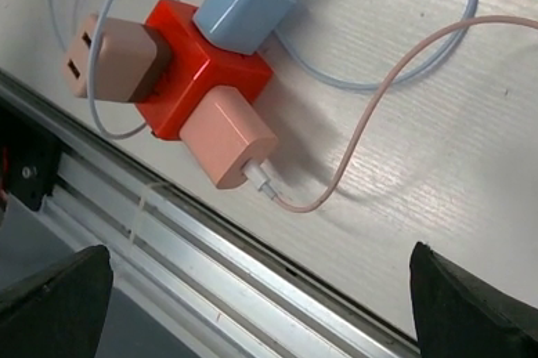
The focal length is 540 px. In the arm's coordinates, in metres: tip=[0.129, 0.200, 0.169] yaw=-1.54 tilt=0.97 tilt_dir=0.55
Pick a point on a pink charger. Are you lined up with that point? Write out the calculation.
Pink charger: pixel (224, 133)
Going straight down, the gripper lands at: (451, 209)
Error right in the image ≈ -0.107 m
Error up in the image ≈ 0.039 m
Image right, in the arm's axes = (cos(yaw), sin(yaw)) = (cos(-1.54), sin(-1.54)) = (0.031, -1.000)
Image up, in the arm's axes = (-sin(yaw), cos(yaw)) = (1.000, 0.031)
Move = error right × image right + error up × image up = -0.107 × (0.031, -1.000) + 0.039 × (1.000, 0.031) = (0.036, 0.108) m
Goal = tip + move = (0.129, 0.200) + (0.036, 0.108) = (0.165, 0.308) m
Length of the move = √(0.036² + 0.108²) = 0.114 m
Lined up (within 0.02 m)? 0.114 ≥ 0.02, so no
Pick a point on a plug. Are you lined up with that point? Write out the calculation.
Plug: pixel (245, 7)
Going straight down, the gripper lands at: (451, 209)
Error right in the image ≈ -0.096 m
Error up in the image ≈ 0.106 m
Image right, in the arm's axes = (cos(yaw), sin(yaw)) = (cos(-1.54), sin(-1.54)) = (0.031, -1.000)
Image up, in the arm's axes = (-sin(yaw), cos(yaw)) = (1.000, 0.031)
Move = error right × image right + error up × image up = -0.096 × (0.031, -1.000) + 0.106 × (1.000, 0.031) = (0.103, 0.099) m
Goal = tip + move = (0.129, 0.200) + (0.103, 0.099) = (0.232, 0.299) m
Length of the move = √(0.103² + 0.099²) = 0.143 m
Lined up (within 0.02 m)? 0.143 ≥ 0.02, so no
